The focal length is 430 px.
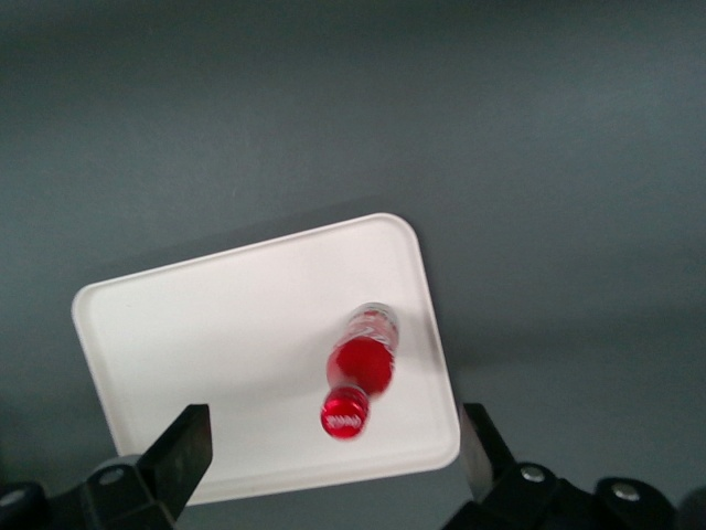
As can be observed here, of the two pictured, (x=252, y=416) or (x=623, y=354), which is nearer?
(x=623, y=354)

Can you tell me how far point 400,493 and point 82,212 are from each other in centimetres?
44.2

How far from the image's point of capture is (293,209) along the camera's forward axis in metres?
0.412

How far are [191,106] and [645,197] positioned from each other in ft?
1.413

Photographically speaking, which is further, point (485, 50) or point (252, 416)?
point (252, 416)

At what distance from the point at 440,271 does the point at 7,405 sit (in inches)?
19.84

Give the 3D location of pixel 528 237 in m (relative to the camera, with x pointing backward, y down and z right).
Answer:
(-0.395, -0.026, 0.159)

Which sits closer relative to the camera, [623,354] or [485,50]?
[485,50]

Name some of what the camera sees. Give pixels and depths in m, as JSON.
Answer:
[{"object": "tray", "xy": [222, 342], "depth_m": 0.438}]

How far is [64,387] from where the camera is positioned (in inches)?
18.34

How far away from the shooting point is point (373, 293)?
415 millimetres

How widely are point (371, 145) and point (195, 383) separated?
304mm

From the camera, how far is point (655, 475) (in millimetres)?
416

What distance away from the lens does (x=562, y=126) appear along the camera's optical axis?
37.8 centimetres

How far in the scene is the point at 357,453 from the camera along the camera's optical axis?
442 mm

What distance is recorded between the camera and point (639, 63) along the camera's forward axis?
1.195 feet

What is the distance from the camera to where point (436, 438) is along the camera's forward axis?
1.413 feet

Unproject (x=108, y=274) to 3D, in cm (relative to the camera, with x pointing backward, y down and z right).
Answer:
(-44.1, 0.9, -26.1)
